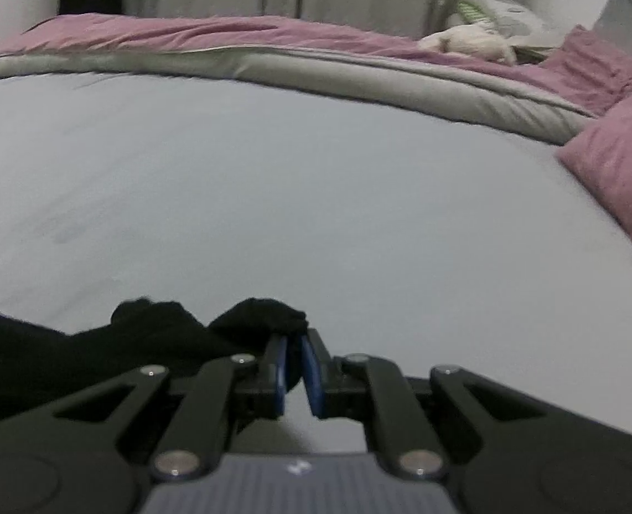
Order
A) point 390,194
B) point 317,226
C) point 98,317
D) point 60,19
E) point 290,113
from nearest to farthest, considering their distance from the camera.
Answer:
point 98,317
point 317,226
point 390,194
point 290,113
point 60,19

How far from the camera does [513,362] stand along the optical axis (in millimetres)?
276

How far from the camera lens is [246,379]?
0.09 meters

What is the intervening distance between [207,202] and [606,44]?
1176mm

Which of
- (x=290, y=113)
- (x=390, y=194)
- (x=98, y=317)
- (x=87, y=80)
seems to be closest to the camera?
(x=98, y=317)

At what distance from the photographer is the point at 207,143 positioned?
52.6 centimetres

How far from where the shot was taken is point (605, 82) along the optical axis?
2.496 ft

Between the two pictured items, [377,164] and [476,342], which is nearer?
[476,342]

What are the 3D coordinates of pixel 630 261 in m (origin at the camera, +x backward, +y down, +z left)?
(-0.403, 0.010, -0.396)

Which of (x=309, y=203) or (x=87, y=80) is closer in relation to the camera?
(x=309, y=203)

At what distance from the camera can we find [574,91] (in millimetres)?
801

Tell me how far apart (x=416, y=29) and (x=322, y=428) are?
7.203ft

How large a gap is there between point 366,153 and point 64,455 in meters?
0.55

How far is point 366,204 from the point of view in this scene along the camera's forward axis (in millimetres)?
437

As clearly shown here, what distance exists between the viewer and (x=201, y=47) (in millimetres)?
775

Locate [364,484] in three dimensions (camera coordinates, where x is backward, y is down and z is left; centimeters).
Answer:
(-5.4, 3.4, -0.8)

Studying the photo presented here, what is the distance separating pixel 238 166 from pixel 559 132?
66.6cm

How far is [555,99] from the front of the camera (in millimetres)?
719

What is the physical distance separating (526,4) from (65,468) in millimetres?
2553

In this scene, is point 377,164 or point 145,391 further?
point 377,164

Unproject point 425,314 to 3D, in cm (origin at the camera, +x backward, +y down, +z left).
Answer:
(-31.1, 4.5, -8.6)

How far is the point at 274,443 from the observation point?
0.20m

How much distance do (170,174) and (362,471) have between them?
446 millimetres
